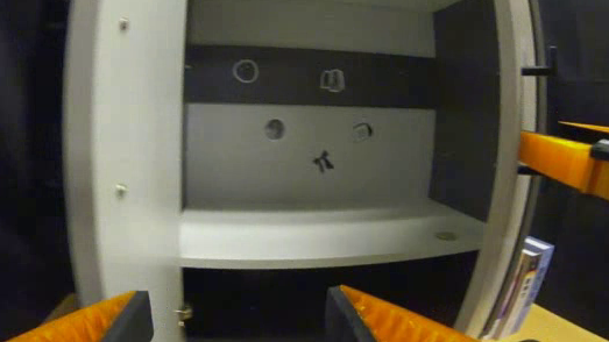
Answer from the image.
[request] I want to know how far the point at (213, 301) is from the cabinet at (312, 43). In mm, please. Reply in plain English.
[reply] Between the point at (213, 301) and the cabinet at (312, 43), the distance is 580mm.
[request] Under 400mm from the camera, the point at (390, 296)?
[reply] No.
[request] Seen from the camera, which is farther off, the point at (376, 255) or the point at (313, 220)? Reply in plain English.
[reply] Of the point at (376, 255) and the point at (313, 220), the one farther from the camera is the point at (313, 220).
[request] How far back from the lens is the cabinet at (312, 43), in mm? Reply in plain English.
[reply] The estimated depth of the cabinet at (312, 43) from the camera is 665mm.
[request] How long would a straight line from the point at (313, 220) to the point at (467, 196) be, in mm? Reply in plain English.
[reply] Measured point to point, the point at (313, 220) and the point at (467, 196) are 283mm apart.
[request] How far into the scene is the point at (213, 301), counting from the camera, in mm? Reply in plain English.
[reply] Judging by eye, the point at (213, 301) is 640mm from the camera.
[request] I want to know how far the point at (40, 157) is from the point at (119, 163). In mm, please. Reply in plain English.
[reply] A straight line from the point at (40, 157) to the point at (119, 163) would be 714mm long.
